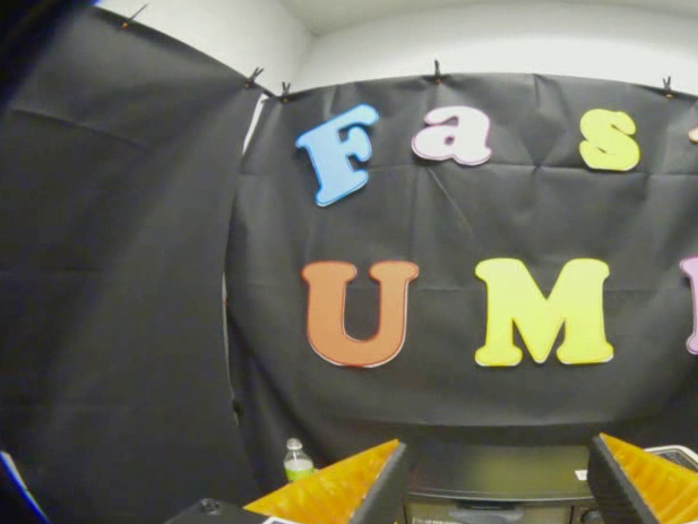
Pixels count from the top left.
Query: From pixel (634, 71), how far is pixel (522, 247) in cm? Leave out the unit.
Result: 89.8
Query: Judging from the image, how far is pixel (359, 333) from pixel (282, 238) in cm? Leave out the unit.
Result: 40.1
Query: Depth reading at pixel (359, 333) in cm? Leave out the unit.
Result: 97.8
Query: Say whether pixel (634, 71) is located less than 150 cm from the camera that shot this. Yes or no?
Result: yes
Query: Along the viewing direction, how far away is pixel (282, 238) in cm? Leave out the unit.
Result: 111.9
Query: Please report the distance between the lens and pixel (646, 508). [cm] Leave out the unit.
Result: 5.3
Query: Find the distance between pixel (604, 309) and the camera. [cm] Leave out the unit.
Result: 73.7
